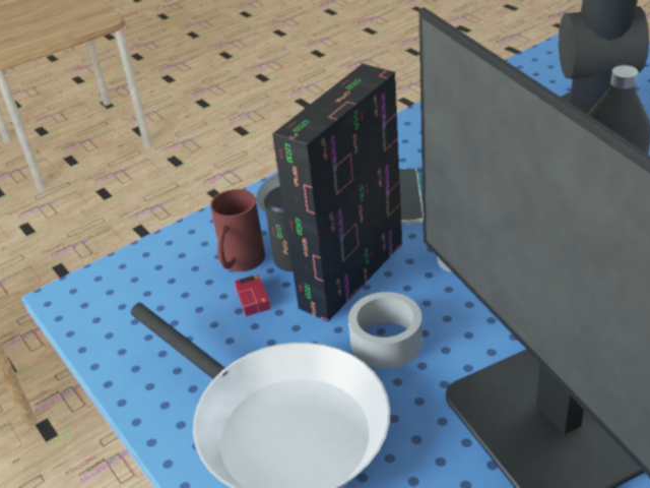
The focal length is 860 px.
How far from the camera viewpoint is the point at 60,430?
78.57 inches

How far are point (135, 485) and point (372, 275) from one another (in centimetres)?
88.4

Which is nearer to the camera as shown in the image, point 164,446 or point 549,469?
point 549,469

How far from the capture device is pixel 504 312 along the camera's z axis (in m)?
1.040

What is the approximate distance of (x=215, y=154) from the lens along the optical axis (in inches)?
112.14

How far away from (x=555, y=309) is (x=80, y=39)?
6.693ft

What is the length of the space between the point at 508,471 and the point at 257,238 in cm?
51.7

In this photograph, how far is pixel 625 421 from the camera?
87.9cm

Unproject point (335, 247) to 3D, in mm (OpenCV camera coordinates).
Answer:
(14, 5, 1173)

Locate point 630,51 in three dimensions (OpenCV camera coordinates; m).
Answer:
(0.495, -0.312, 1.404)

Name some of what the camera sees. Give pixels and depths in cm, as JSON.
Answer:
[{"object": "mug", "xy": [238, 230], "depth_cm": 127.5}, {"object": "box", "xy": [252, 295], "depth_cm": 125.3}, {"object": "monitor", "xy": [581, 283], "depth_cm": 86.4}]

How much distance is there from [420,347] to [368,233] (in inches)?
7.19

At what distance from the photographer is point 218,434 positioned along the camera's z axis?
1.077 meters

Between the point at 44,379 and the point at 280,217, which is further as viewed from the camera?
the point at 44,379

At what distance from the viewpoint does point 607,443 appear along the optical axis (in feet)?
3.330

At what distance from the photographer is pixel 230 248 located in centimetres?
129.9

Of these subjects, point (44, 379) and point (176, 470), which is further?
point (44, 379)

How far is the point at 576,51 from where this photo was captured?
1403mm
